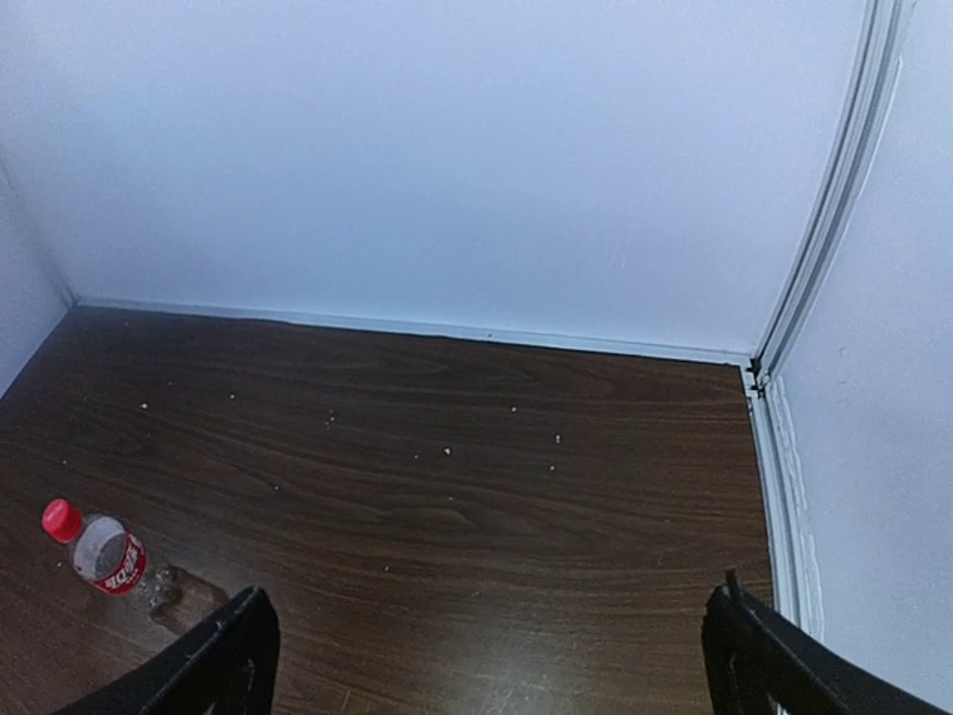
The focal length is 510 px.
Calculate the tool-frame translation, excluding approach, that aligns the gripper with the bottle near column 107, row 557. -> Left by 0.306 m, down by 0.186 m.
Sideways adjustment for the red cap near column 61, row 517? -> Left by 0.320 m.
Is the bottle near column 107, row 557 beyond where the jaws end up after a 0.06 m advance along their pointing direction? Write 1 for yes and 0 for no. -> 1
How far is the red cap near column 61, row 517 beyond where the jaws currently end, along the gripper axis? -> 0.138 m.
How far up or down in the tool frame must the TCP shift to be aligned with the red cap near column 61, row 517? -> Down by 0.135 m.
